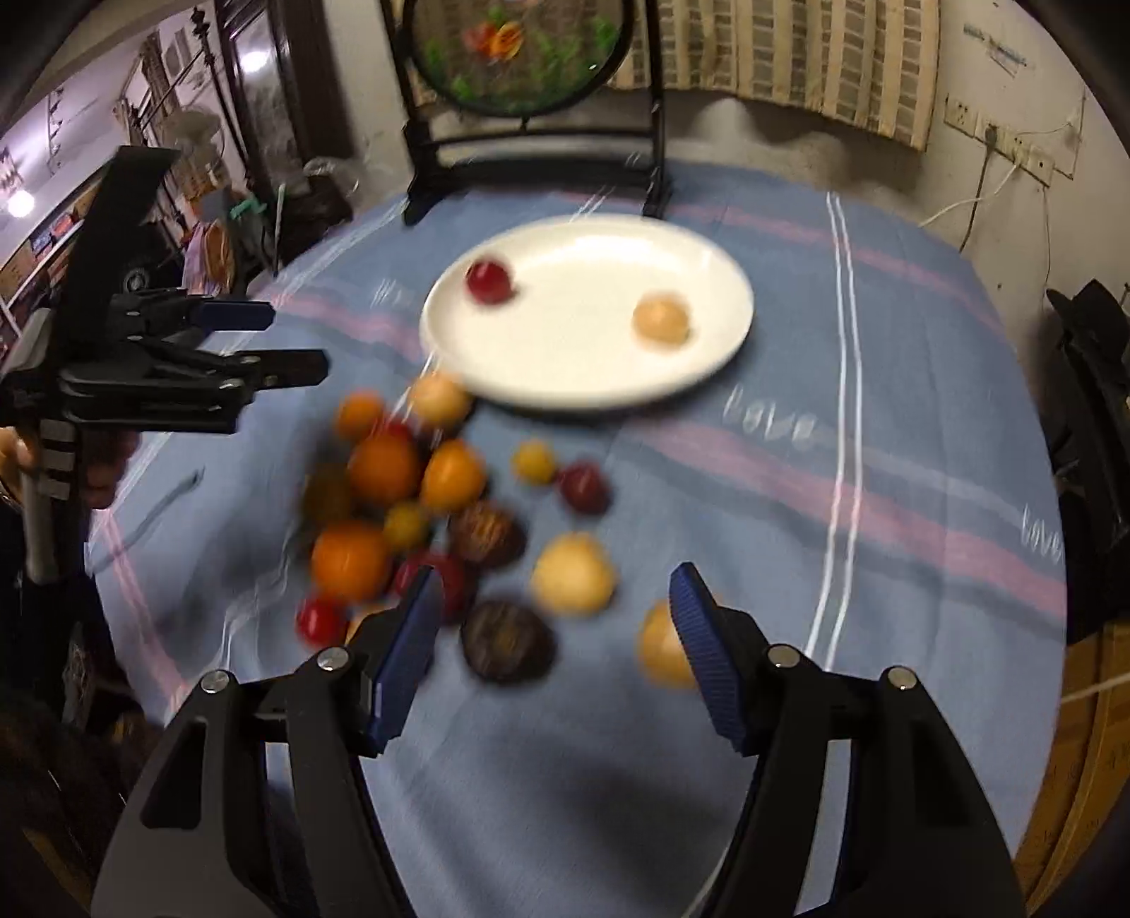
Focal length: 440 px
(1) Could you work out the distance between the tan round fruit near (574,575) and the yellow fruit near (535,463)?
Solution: Roughly 7.6 centimetres in a straight line.
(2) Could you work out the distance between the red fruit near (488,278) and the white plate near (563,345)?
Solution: Roughly 8.8 centimetres in a straight line.
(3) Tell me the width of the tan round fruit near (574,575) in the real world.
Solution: It's about 3.8 centimetres across.
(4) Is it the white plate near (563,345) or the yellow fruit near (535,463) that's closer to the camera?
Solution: The yellow fruit is in front.
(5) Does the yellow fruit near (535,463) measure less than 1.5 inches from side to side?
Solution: Yes.
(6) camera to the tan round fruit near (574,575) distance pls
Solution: Around 18.5 centimetres.
